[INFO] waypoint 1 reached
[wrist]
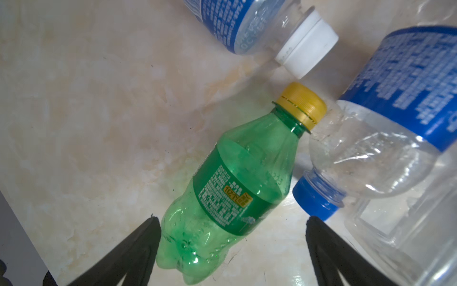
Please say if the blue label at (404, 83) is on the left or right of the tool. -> Right.
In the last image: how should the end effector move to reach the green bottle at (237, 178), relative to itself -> Right 5 mm, then up 26 mm, then forward 11 mm.
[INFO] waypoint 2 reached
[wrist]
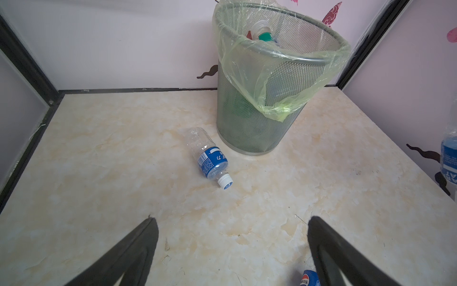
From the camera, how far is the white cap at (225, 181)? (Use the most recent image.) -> 355 mm.
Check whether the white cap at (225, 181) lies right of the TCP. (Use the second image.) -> No.
